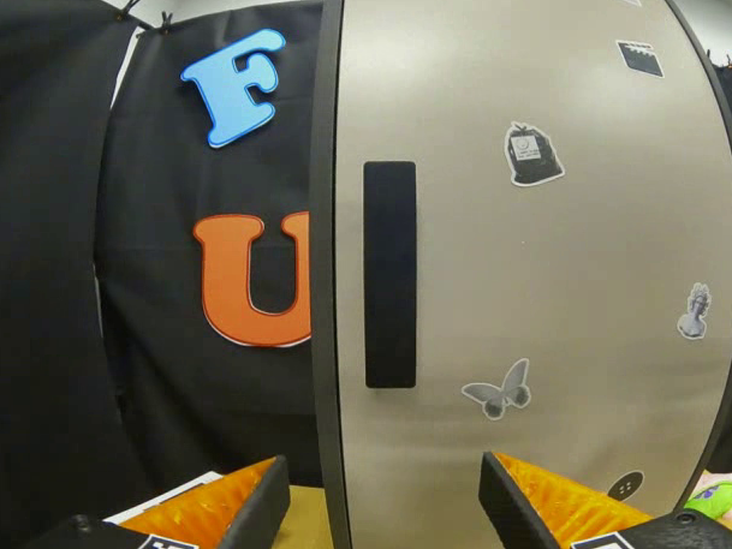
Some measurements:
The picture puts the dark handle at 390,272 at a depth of 0.241 m.
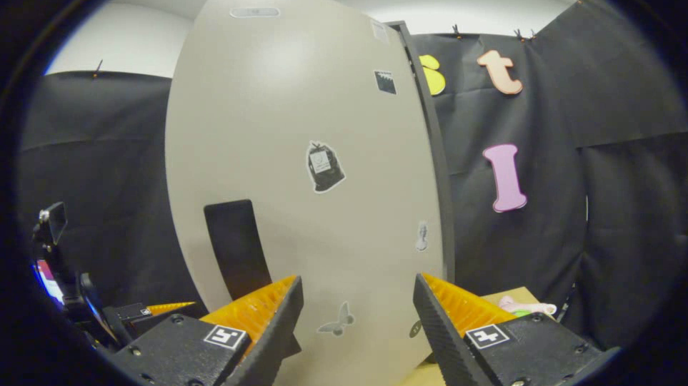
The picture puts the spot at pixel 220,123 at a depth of 0.141 m.
